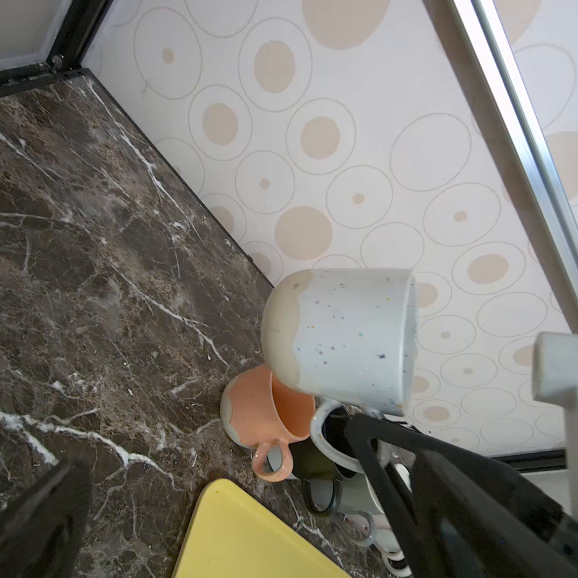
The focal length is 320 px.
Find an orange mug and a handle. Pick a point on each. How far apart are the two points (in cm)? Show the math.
Orange mug: pixel (267, 412), depth ≈ 35.6 cm
Handle: pixel (282, 472), depth ≈ 34.2 cm
Gap across the image ≈ 5.7 cm
Depth gap = 35.6 - 34.2 = 1.4 cm
Total distance = sqrt(gap across the image^2 + depth gap^2) = sqrt(5.7^2 + 1.4^2) = 5.9 cm
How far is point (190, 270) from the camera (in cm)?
47.5
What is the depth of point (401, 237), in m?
0.560
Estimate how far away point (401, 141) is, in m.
0.474
